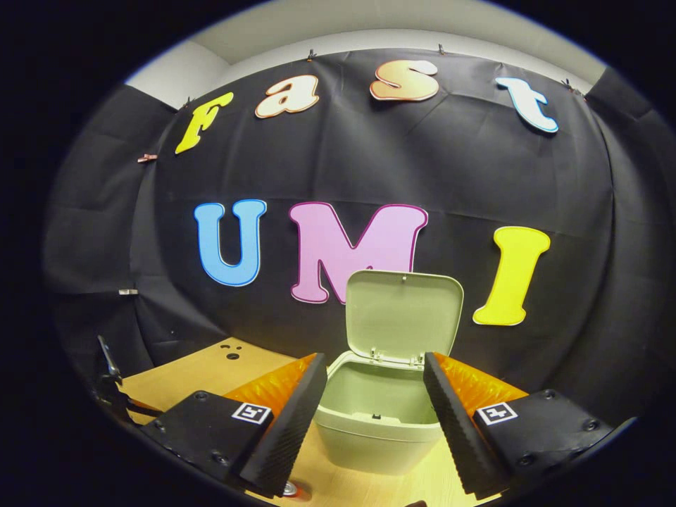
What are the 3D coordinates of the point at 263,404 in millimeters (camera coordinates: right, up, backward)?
(-39, -78, -79)

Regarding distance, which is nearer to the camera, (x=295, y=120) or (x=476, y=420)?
(x=476, y=420)

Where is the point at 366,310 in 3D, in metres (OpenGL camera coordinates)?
(0.045, -0.104, -0.353)

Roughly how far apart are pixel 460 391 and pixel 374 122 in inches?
23.72

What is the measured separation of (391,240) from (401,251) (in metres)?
0.036

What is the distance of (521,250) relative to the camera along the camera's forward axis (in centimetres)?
37.5

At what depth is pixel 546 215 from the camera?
342mm

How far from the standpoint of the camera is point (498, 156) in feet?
1.231

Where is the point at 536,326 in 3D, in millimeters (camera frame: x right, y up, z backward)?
(499, -213, -382)

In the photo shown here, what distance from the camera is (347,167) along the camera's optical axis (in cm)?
51.1

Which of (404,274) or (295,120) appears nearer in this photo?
(404,274)

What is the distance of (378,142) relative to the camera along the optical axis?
1.573ft

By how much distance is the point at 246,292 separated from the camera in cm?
68.0

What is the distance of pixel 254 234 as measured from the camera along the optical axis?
0.616 metres

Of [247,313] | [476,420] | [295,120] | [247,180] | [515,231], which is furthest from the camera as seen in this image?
[247,313]

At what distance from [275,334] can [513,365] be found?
2.503 feet

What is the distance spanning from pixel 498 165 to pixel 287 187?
1.733 feet

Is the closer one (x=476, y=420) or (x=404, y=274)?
(x=476, y=420)

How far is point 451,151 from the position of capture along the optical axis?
418mm

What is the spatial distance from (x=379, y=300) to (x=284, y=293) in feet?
1.196

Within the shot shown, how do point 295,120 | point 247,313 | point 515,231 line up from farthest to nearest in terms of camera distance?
point 247,313 > point 295,120 > point 515,231

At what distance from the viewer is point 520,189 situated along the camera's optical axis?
364 mm

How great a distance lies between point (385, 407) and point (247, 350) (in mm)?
599
